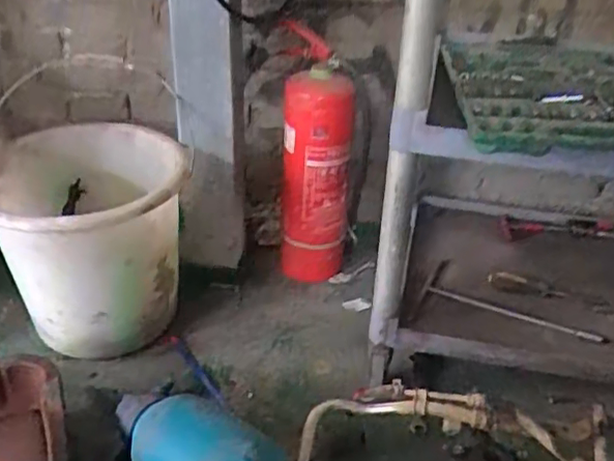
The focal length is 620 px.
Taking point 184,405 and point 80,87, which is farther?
point 80,87

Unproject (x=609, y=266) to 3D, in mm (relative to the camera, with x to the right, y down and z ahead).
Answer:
(549, 66, 1133)

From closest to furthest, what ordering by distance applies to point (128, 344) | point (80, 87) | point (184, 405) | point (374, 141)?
point (184, 405) < point (128, 344) < point (80, 87) < point (374, 141)

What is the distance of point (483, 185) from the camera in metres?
1.35

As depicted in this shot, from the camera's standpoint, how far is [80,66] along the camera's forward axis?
1.08 metres

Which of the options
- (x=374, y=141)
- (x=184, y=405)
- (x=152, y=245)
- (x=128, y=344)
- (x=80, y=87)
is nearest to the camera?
(x=184, y=405)

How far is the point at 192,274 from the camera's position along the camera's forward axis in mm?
1210

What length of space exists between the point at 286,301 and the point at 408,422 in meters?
0.38

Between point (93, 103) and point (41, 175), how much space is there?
17.1 centimetres

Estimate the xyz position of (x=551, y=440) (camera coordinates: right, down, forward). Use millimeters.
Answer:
(322, 277, 821)

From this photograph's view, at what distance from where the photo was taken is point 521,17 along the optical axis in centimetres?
120.5

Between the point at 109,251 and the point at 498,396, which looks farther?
the point at 498,396

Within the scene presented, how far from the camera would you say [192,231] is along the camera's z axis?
4.031 feet

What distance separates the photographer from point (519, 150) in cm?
72.1

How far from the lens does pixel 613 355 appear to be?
3.032ft

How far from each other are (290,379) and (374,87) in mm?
533

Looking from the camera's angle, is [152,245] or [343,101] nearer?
[152,245]

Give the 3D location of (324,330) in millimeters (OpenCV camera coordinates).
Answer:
(31, 179, 1112)

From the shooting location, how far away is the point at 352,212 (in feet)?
4.19

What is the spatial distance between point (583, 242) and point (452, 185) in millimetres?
278

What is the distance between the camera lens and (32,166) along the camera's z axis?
103.8 centimetres

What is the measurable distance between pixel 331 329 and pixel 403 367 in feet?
0.56

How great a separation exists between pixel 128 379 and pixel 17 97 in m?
0.64
